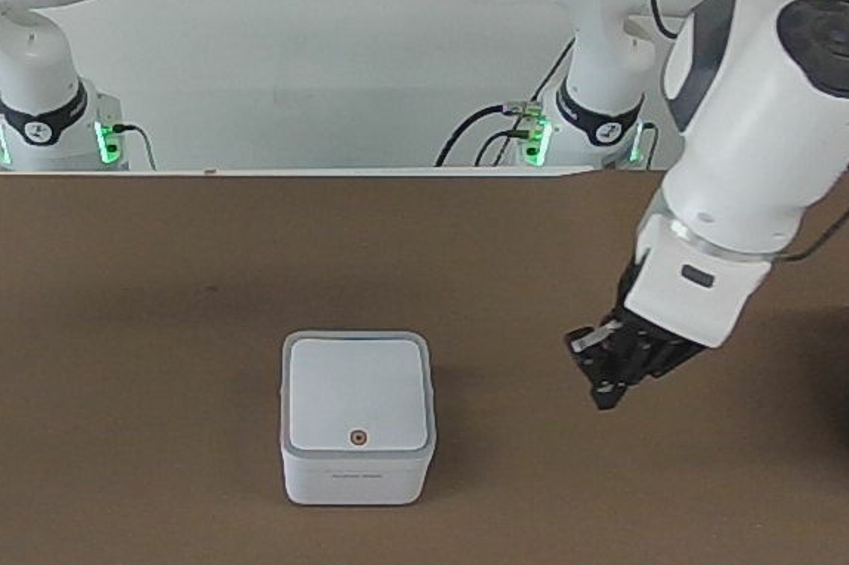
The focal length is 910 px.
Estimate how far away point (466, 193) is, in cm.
123.2
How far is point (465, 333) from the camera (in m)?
1.09
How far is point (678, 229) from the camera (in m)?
0.58
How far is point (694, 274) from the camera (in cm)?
57.1
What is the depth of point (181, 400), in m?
1.02
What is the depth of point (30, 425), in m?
1.00
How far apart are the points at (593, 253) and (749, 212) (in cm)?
62.6
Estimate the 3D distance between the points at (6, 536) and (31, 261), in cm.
37.3
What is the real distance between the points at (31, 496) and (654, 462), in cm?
66.8
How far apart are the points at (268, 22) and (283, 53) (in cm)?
8.5
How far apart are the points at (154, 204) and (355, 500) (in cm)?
50.8
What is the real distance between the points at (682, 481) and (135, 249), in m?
0.71
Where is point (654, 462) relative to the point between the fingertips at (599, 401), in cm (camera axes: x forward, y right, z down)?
21.4, 12.3, 7.8
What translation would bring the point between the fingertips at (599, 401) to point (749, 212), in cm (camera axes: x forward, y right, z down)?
-22.9, 2.3, -12.7
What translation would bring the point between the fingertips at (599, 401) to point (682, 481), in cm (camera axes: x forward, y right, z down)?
20.0, 14.8, 9.7
